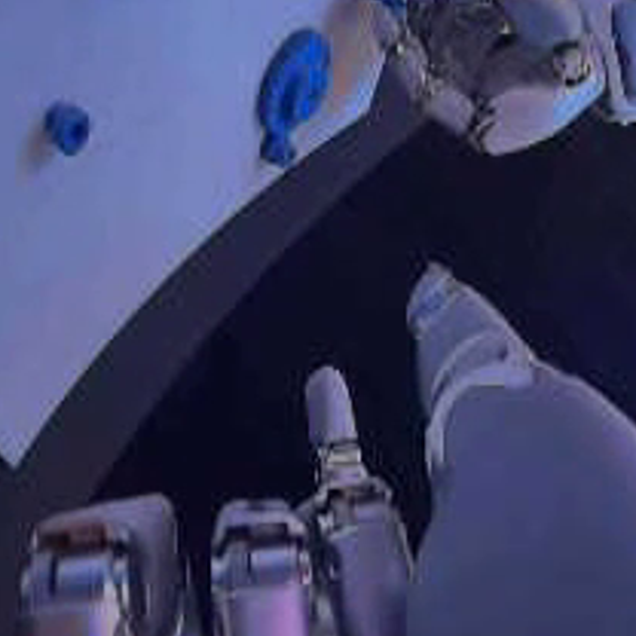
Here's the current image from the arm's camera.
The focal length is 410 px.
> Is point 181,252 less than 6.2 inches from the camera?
No.
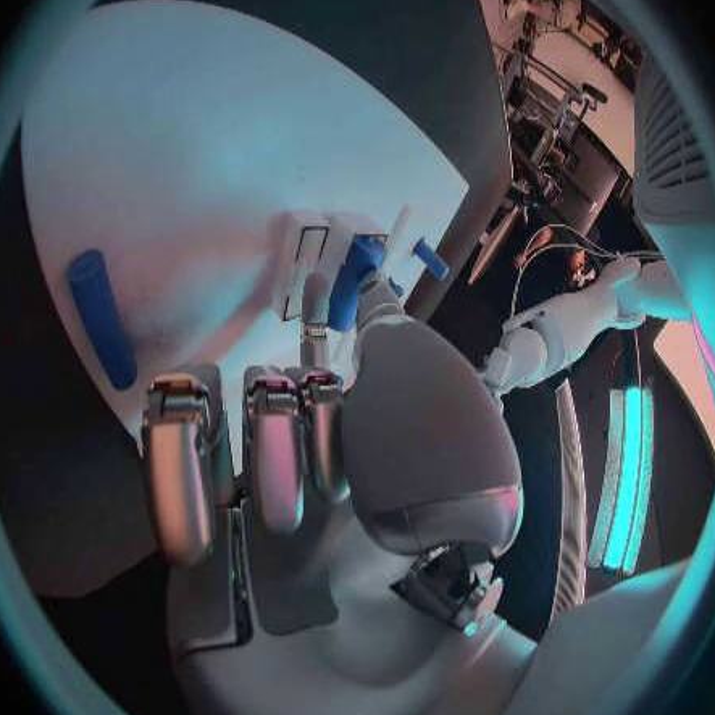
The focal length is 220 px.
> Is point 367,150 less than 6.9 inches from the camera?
Yes.
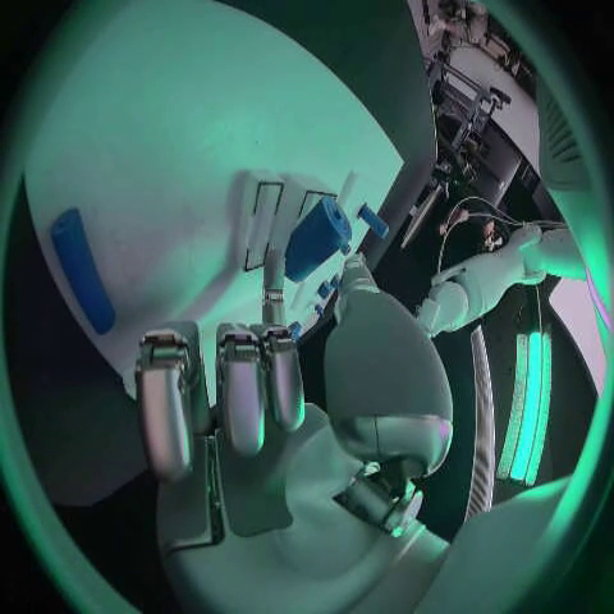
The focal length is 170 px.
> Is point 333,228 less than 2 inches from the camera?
No.
